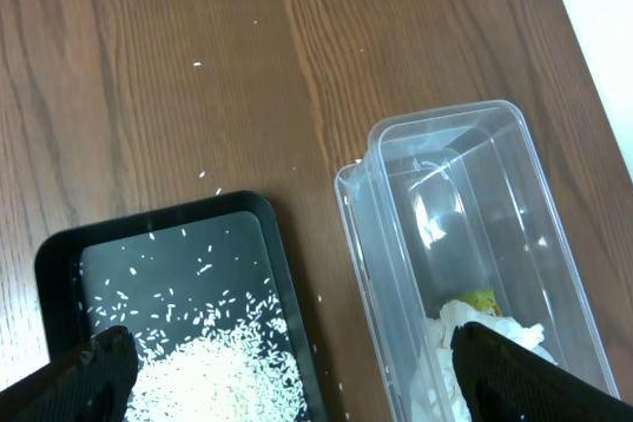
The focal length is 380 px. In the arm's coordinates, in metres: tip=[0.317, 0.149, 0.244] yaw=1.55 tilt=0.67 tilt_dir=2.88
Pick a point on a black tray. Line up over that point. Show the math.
Black tray: pixel (88, 255)
Spot straight below the gripper: (235, 302)
Error right in the image ≈ -0.126 m
Error up in the image ≈ 0.037 m
Image right, in the arm's axes = (cos(yaw), sin(yaw)) = (cos(1.55), sin(1.55)) = (0.021, 1.000)
Image up, in the arm's axes = (-sin(yaw), cos(yaw)) = (-1.000, 0.021)
Move = error right × image right + error up × image up = -0.126 × (0.021, 1.000) + 0.037 × (-1.000, 0.021) = (-0.040, -0.125) m
Target = tip + move = (0.317, 0.149) + (-0.040, -0.125) = (0.277, 0.024) m
Distance to move = √((-0.040)² + (-0.125)²) = 0.131 m
Lined up before moving (within 0.02 m)? 0.131 ≥ 0.02, so no
